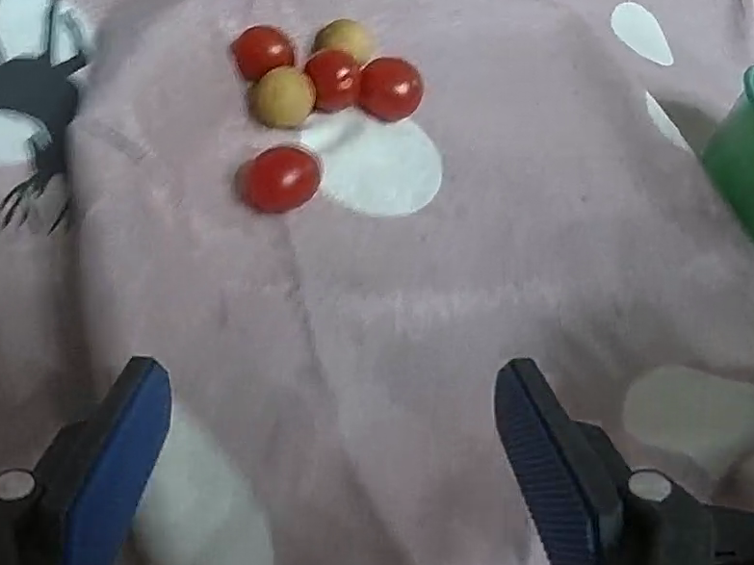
**Which way should the camera pan to push the black deer silhouette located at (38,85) out of the frame as quickly as possible: left or right?**
right

**Which way, left or right, would the red cherry tomato located at (390,85) travel in the picture if someone kicked it straight away from the black deer silhouette?**
right

